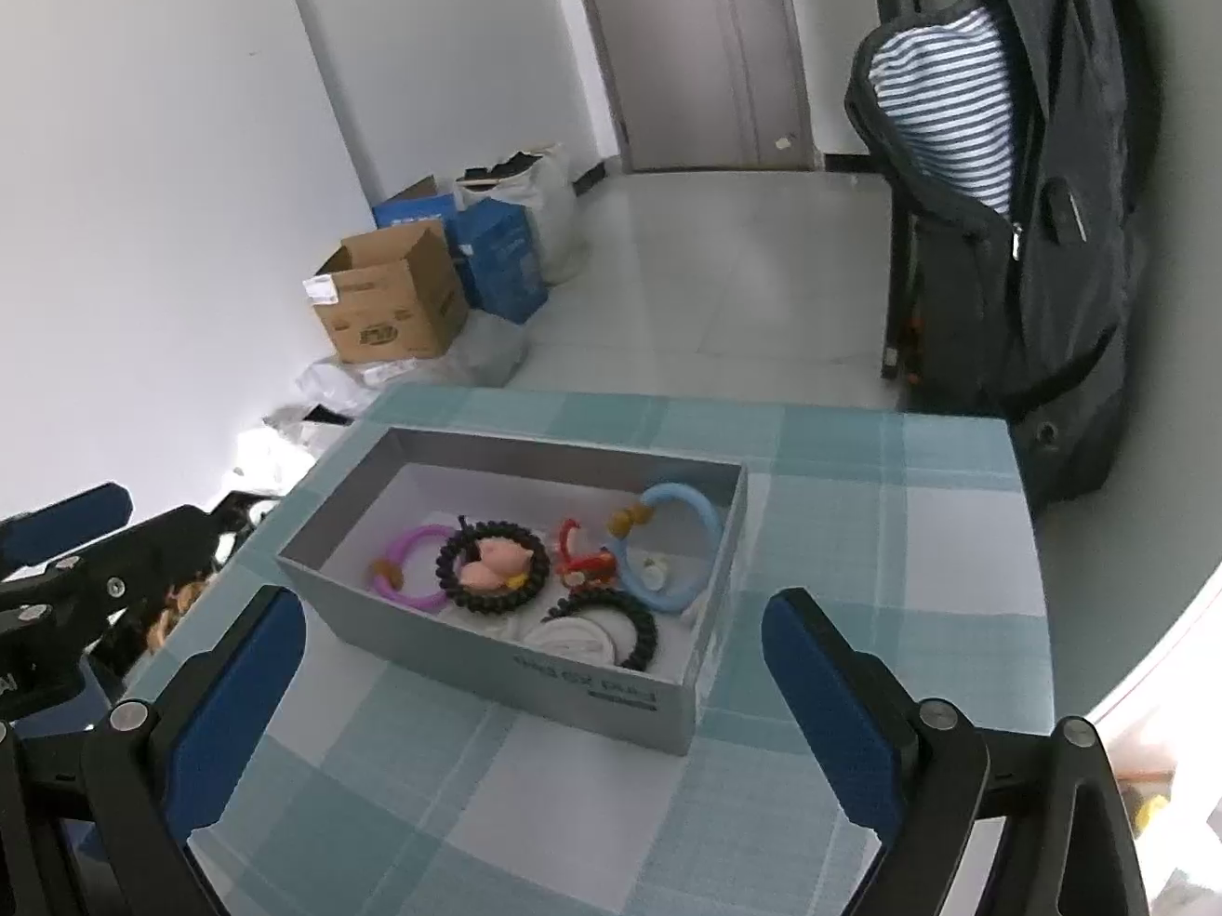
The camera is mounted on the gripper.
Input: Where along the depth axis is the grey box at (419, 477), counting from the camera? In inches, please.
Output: around 12.1 in
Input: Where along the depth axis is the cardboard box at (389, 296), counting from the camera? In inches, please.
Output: around 41.3 in
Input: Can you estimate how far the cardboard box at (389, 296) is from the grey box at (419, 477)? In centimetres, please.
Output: around 82.1 cm
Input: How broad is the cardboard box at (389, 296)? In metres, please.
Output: around 0.298 m
